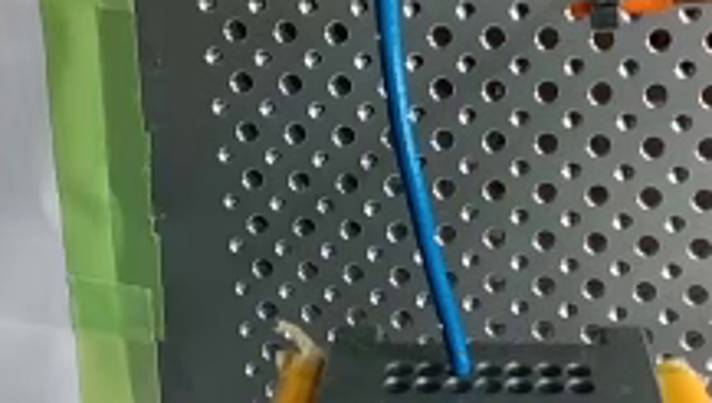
Looking through the camera, the surface at 93,60 is about 41.1 cm away.
Looking through the camera, the surface at 103,31 is about 40.6 cm away.
Looking through the camera, the surface at 687,332 is about 38.3 cm away.
Looking through the camera, the surface at 546,103 is about 36.6 cm away.
Looking through the camera, the surface at 523,63 is about 36.7 cm away.
Looking through the camera, the surface at 680,11 is about 34.0 cm away.
Measured from the camera, the surface at 359,244 is 40.7 cm away.
